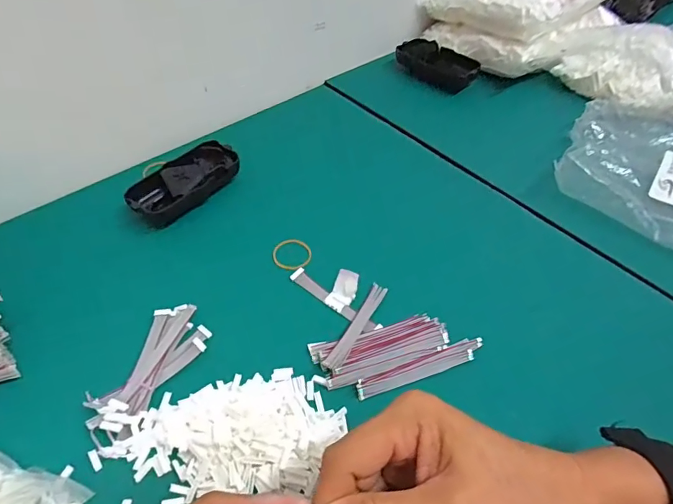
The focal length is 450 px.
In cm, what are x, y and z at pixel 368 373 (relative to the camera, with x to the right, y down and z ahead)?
(2.2, 8.5, 31.8)

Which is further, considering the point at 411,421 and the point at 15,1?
the point at 15,1

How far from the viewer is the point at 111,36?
469 millimetres

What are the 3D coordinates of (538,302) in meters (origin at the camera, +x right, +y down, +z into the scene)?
(0.208, 0.052, 0.467)

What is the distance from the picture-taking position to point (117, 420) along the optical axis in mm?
295

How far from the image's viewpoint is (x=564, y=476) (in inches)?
7.98

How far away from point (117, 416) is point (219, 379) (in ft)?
0.221

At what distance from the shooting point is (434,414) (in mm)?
206

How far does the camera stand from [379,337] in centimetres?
33.6

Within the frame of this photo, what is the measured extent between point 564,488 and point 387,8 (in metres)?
0.606

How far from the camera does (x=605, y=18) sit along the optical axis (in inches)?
24.58

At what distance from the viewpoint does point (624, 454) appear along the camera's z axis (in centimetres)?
22.2

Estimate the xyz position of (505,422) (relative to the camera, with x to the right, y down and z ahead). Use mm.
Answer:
(191, 193, 514)

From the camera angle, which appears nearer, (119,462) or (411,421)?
(411,421)

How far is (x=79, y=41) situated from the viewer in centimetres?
45.6

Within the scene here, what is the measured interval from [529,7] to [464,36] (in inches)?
3.58

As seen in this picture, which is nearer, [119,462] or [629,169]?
[119,462]

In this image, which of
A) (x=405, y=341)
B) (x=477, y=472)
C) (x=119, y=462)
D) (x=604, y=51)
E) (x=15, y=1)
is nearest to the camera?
(x=477, y=472)

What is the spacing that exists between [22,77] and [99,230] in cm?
16.0

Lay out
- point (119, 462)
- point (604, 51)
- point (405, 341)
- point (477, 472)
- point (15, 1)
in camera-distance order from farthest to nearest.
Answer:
point (604, 51) > point (15, 1) > point (405, 341) > point (119, 462) > point (477, 472)

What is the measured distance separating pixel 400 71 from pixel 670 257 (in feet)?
1.242

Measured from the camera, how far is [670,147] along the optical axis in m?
0.479

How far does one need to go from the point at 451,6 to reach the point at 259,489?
1.991 ft
